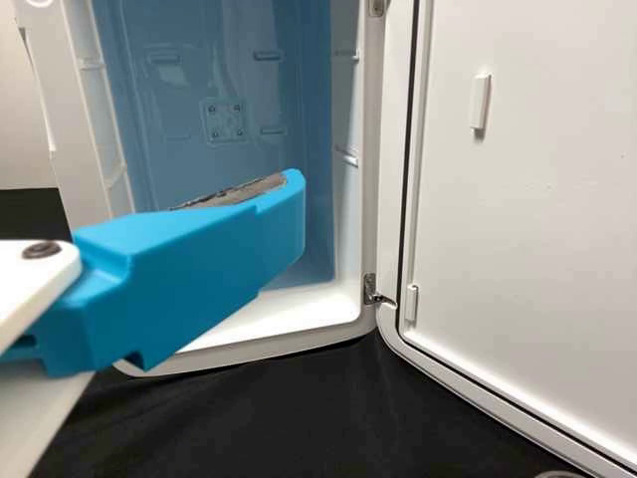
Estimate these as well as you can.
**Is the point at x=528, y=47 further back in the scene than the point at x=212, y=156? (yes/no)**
No.

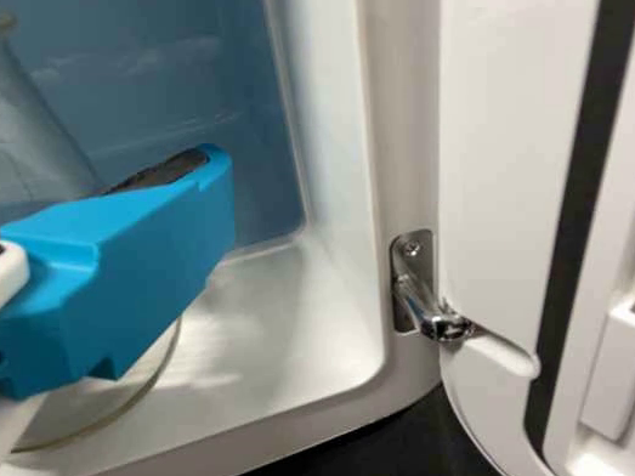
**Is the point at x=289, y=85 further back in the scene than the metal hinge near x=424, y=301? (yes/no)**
Yes.

